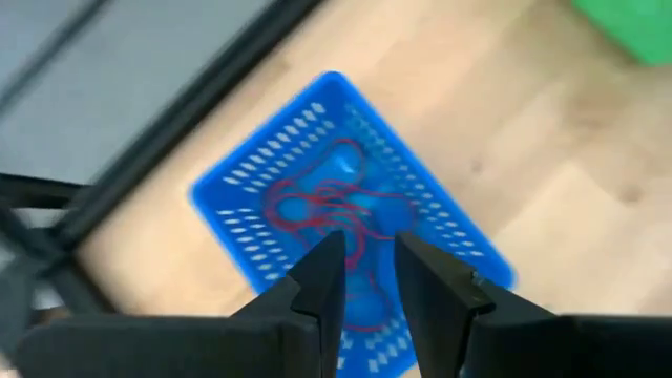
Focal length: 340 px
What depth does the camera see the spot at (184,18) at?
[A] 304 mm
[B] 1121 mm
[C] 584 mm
[B]

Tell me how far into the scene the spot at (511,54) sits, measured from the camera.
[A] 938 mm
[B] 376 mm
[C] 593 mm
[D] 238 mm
[D]

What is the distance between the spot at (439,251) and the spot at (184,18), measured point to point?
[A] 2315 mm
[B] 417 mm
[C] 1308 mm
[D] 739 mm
[C]

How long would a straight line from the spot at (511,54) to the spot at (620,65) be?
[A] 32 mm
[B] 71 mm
[B]

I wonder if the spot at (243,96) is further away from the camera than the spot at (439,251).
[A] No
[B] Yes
[B]

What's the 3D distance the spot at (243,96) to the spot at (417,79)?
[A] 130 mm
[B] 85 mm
[A]

